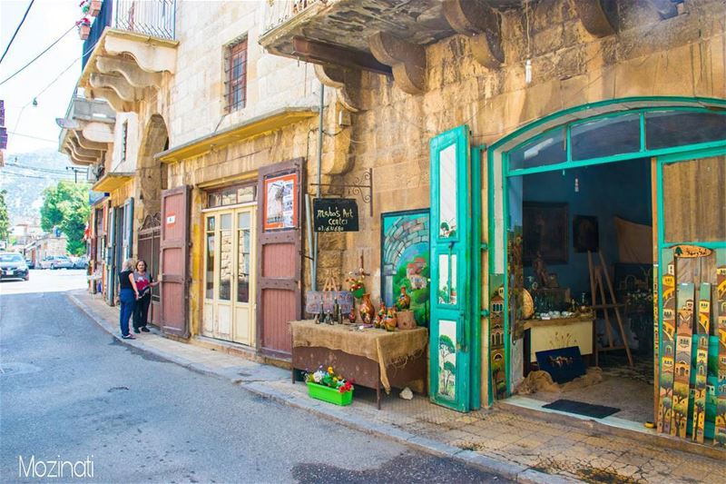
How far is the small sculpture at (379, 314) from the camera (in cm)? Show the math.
Endpoints: (382, 301), (377, 328)
Real size: about 31.4 cm
Size in the image = sqrt((382 - 377)^2 + (328 - 301)^2) = 27 px
Focal length: about 540 px
Depth = focal length * real size / size in the image = 540 * 31.4 / 27 = 628.0 cm
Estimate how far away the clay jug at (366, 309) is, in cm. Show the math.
Endpoints: (364, 294), (369, 324)
Real size: about 37.2 cm
Size in the image = sqrt((369 - 364)^2 + (324 - 294)^2) = 30 px
Depth = focal length * real size / size in the image = 540 * 37.2 / 30 = 669.6 cm
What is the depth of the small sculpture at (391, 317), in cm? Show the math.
Endpoints: (389, 307), (390, 331)
Real size: about 27.4 cm
Size in the image = sqrt((390 - 389)^2 + (331 - 307)^2) = 24 px
Depth = focal length * real size / size in the image = 540 * 27.4 / 24 = 616.5 cm
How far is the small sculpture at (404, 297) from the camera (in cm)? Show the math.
Endpoints: (403, 286), (403, 310)
Real size: about 28.8 cm
Size in the image = 310 - 286 = 24 px
Depth = focal length * real size / size in the image = 540 * 28.8 / 24 = 648.0 cm
